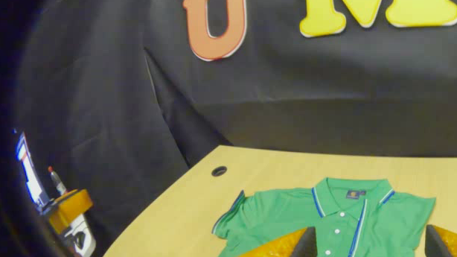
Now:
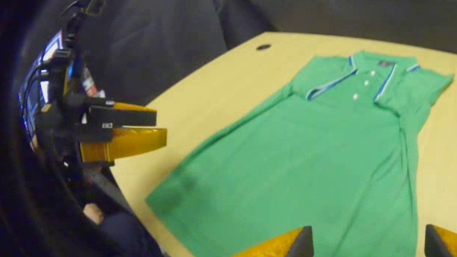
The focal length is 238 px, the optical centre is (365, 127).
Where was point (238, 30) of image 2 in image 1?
[192, 138]
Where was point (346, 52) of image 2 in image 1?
[308, 181]
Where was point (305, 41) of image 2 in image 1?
[262, 157]
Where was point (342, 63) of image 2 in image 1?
[307, 201]
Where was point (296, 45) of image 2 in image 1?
[253, 167]
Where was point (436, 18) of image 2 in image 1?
[402, 121]
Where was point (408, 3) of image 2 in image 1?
[366, 108]
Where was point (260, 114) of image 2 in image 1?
out of view
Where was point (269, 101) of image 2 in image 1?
out of view
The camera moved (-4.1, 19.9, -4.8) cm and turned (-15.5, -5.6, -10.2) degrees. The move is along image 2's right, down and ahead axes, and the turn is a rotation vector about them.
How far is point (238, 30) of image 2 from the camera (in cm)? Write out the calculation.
In image 1: (192, 138)
Lens distortion: too large to triangulate
Depth by eye: about 84.0 cm
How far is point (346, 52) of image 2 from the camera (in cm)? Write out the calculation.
In image 1: (308, 181)
Lens distortion: too large to triangulate
Depth by eye: about 64.9 cm
